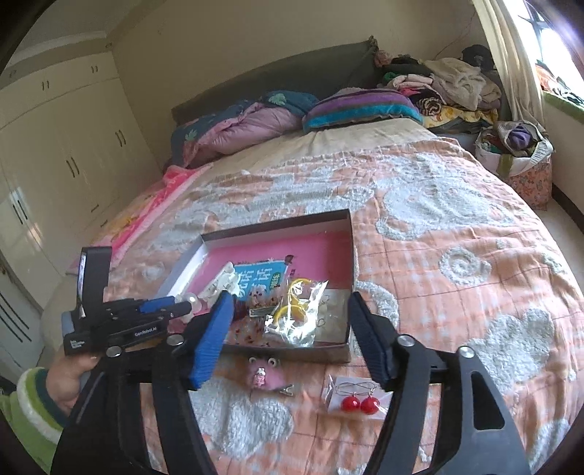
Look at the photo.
Prompt: For this image, determine the depth of the point at (164,354).
Response: 2.6 inches

Prompt: For this image, determine the depth of the point at (246,129).
Response: 47.9 inches

Prompt: For this image, determine the depth of the point at (203,192).
Response: 29.6 inches

Prompt: For this image, determine the depth of the point at (191,144).
Response: 48.1 inches

Prompt: For this image, determine the depth of the point at (157,200).
Response: 36.6 inches

Prompt: For this image, determine the depth of the point at (368,247).
Response: 12.2 inches

Prompt: From this vantage point, how far off is the point at (261,158)?
Response: 37.7 inches

